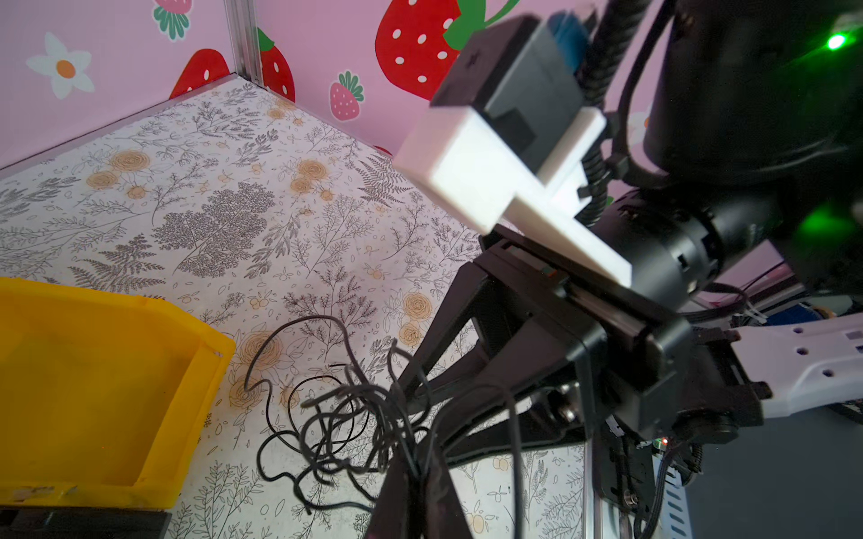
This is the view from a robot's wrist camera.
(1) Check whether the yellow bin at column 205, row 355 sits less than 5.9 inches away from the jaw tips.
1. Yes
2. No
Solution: 2
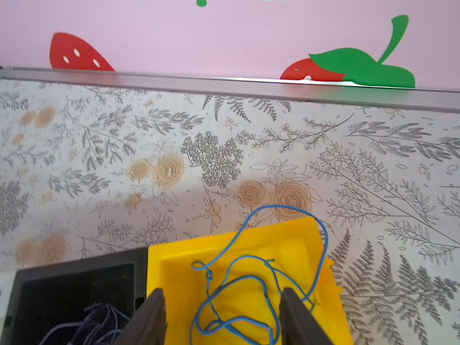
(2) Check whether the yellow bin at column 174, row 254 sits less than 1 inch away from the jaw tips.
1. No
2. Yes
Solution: 1
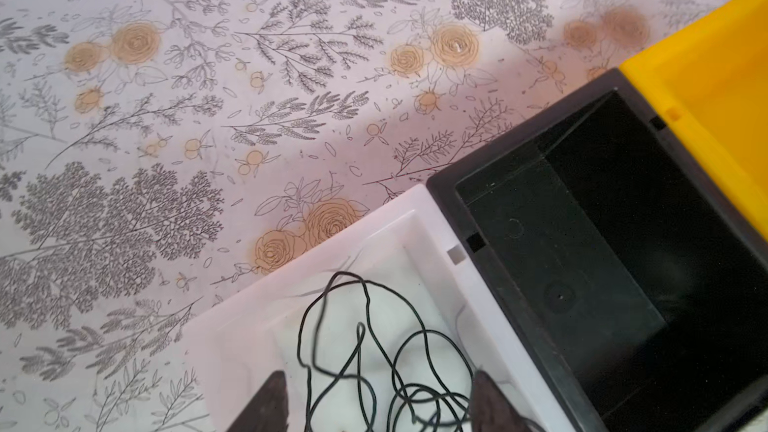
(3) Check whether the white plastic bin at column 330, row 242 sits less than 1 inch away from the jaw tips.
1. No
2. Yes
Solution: 1
